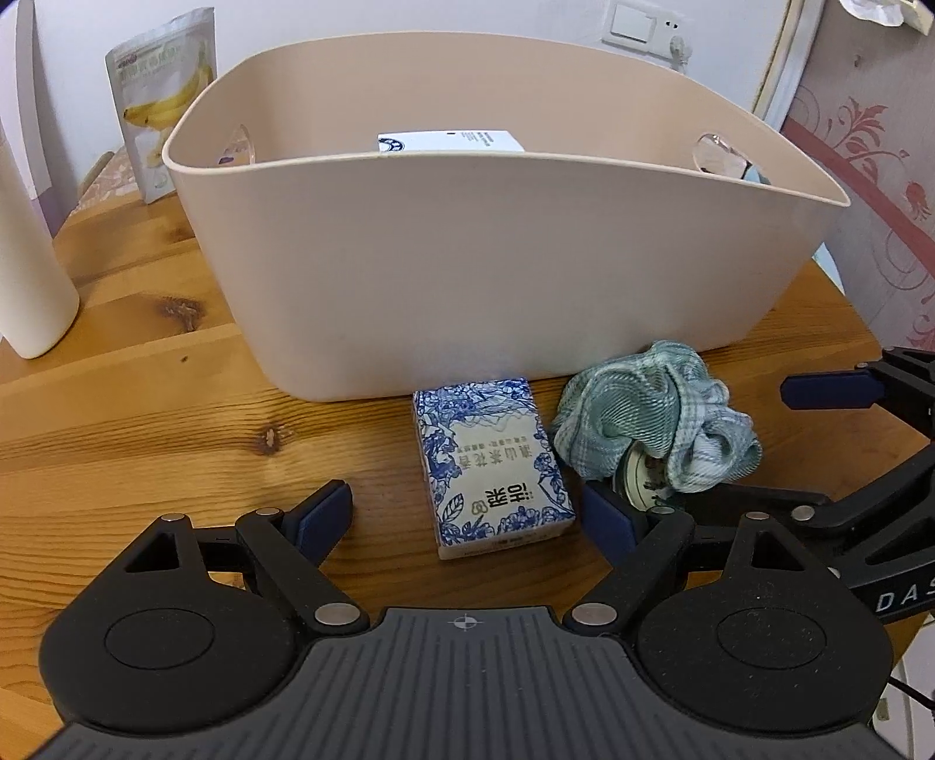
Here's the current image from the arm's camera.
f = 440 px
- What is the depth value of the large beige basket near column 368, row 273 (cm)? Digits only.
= 12
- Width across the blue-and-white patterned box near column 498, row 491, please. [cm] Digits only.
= 5
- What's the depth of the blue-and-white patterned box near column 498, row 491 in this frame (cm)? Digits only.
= 14
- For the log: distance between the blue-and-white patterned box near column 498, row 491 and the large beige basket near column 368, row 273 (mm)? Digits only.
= 82
